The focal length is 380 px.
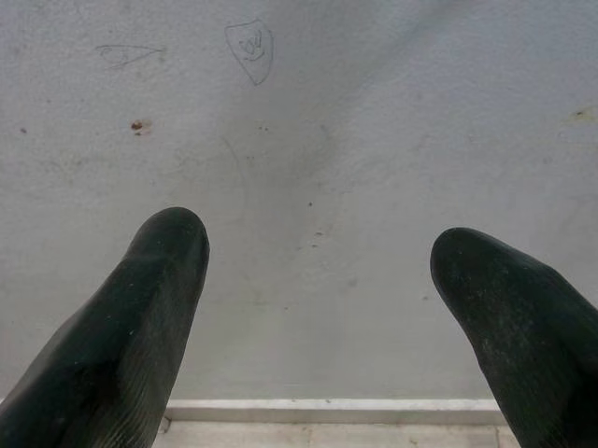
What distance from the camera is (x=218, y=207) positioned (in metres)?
0.373

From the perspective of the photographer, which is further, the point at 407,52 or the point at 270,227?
the point at 270,227

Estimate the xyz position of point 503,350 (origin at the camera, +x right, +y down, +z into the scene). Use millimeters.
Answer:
(40, 25, 75)

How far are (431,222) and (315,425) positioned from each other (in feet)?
1.905

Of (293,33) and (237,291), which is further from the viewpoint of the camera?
(237,291)

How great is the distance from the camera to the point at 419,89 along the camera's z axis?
0.937ft

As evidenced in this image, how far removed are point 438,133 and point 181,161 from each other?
219mm

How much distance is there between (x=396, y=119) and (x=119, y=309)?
0.281 m

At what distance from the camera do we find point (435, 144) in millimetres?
319

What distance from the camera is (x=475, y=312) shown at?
8.4 centimetres

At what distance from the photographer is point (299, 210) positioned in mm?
373

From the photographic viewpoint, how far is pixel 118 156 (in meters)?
0.334

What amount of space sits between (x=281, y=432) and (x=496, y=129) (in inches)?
27.90

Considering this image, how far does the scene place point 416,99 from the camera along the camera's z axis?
0.955 ft

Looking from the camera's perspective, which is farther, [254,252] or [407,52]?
[254,252]

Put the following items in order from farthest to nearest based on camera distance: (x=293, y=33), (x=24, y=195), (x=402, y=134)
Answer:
(x=24, y=195), (x=402, y=134), (x=293, y=33)

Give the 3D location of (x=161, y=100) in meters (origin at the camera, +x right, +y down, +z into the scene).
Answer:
(-0.108, -0.097, 0.296)

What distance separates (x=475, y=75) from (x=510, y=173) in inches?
4.13

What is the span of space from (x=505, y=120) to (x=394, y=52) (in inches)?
4.32

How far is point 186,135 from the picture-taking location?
1.041 ft

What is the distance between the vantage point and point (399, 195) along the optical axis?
14.06 inches

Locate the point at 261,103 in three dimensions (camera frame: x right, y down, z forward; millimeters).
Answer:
(-31, -95, 296)

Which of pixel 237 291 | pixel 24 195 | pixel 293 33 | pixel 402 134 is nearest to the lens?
pixel 293 33
